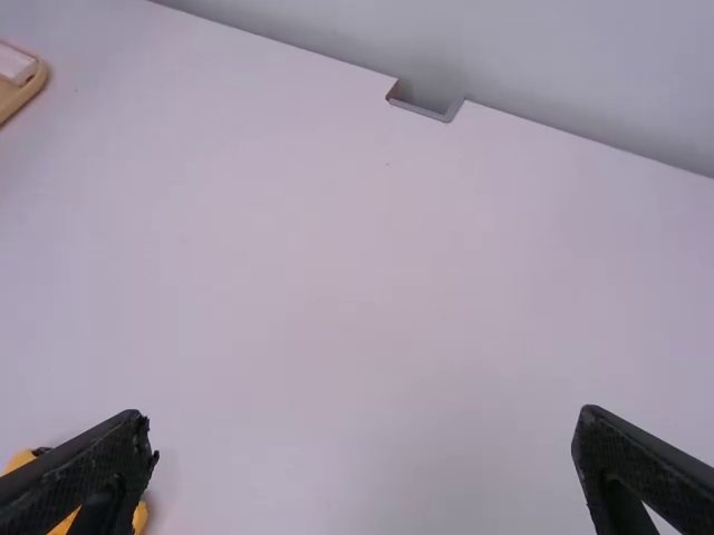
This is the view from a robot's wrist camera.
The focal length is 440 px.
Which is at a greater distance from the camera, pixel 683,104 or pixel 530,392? pixel 683,104
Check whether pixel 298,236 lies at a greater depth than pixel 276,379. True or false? true
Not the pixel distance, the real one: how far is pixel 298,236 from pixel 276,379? 10.9 centimeters
